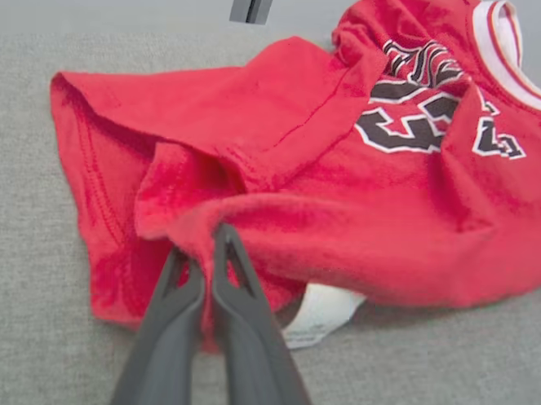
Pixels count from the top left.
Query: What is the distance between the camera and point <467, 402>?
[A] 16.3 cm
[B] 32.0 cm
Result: A
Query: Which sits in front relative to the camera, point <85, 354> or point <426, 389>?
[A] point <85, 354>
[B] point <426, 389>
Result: A
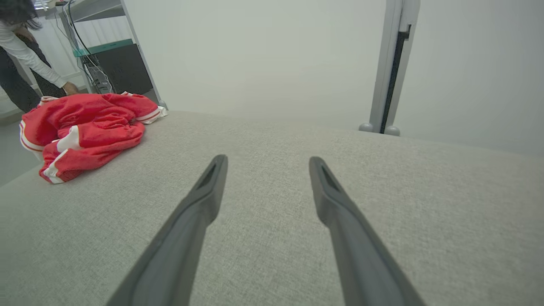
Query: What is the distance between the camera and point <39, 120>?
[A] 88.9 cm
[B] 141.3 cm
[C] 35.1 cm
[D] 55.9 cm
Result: C
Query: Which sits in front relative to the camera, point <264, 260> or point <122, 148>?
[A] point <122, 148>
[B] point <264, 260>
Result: B
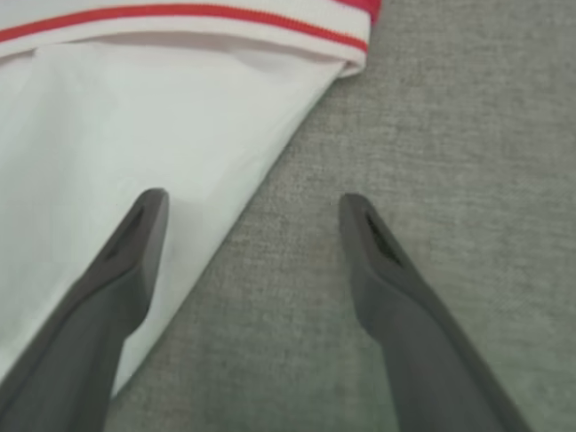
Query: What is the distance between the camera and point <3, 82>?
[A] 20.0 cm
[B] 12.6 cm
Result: B
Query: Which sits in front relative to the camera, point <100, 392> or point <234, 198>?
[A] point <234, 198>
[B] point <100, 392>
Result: B
